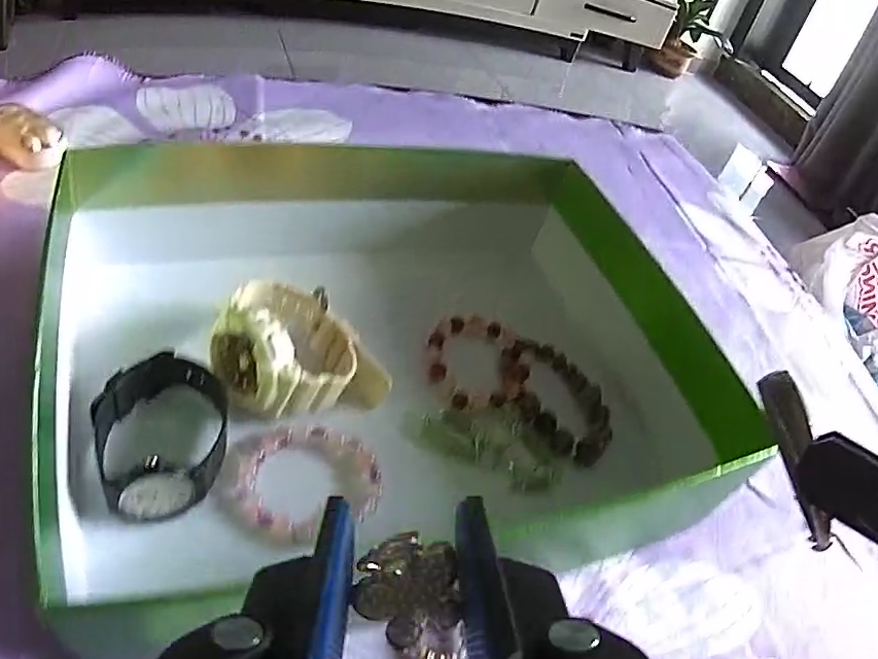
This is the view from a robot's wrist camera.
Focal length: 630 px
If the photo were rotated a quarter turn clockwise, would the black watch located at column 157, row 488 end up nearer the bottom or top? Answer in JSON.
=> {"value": "top"}
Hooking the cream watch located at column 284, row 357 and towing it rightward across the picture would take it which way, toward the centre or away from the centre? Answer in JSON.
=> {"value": "toward the centre"}
